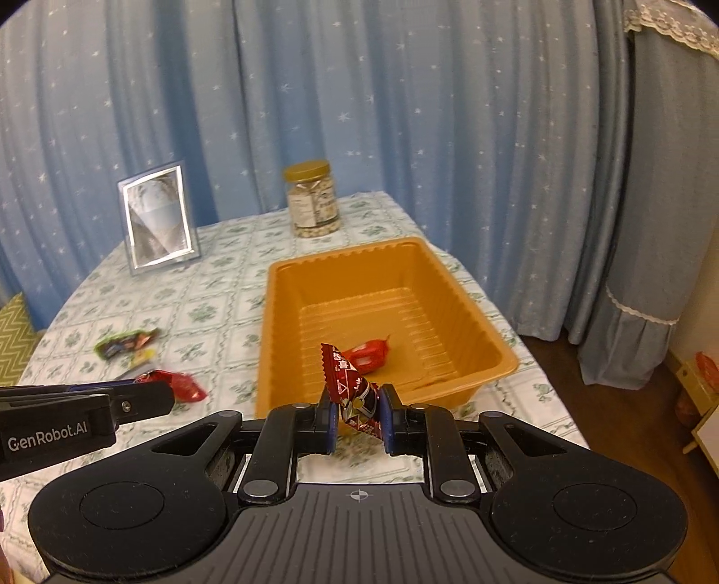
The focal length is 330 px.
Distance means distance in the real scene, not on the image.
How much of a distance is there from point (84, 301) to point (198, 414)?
0.521 metres

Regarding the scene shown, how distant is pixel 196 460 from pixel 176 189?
0.690 metres

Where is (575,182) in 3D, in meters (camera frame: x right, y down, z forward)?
(0.769, -0.454, 0.945)

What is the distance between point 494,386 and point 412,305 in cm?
16.8

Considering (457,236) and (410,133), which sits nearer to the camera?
(410,133)

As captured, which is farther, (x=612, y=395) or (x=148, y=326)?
(x=612, y=395)

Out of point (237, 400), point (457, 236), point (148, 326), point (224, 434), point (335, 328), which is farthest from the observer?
point (457, 236)

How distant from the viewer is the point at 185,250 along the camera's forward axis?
62.3 centimetres

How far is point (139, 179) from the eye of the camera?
1.865ft

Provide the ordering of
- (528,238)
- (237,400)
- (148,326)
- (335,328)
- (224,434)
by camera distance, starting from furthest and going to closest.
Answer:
1. (528,238)
2. (148,326)
3. (335,328)
4. (237,400)
5. (224,434)

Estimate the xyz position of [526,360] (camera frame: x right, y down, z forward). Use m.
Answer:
(0.185, 0.055, 0.335)

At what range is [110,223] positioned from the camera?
804mm

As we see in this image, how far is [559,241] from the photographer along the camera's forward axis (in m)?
1.109

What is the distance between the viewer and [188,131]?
755mm

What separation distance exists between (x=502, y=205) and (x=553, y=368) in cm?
74.4

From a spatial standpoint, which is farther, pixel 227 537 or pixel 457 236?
pixel 457 236

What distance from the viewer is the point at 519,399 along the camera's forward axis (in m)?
0.297

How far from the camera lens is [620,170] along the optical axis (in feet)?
2.736

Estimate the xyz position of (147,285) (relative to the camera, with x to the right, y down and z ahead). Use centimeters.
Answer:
(-42.7, -5.1, 58.5)

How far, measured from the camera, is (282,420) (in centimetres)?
8.6

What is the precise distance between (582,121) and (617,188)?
27.1cm

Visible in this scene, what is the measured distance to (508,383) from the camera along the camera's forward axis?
0.315 m

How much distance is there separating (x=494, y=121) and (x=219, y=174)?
30.16 inches
